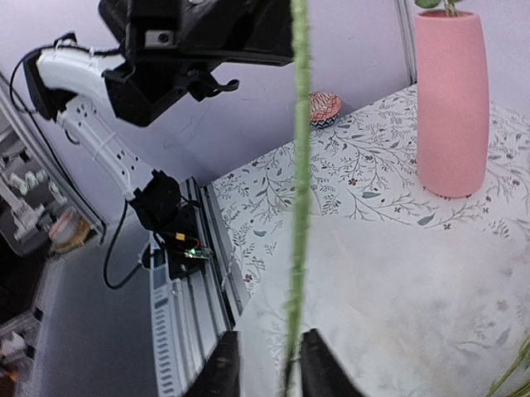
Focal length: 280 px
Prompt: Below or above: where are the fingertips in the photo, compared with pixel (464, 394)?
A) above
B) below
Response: A

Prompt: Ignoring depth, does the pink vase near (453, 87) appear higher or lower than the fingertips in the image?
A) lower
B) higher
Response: B

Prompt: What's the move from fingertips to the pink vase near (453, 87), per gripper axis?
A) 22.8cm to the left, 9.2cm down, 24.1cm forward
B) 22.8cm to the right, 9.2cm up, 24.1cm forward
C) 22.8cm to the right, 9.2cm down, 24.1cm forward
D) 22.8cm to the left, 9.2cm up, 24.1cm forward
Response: B

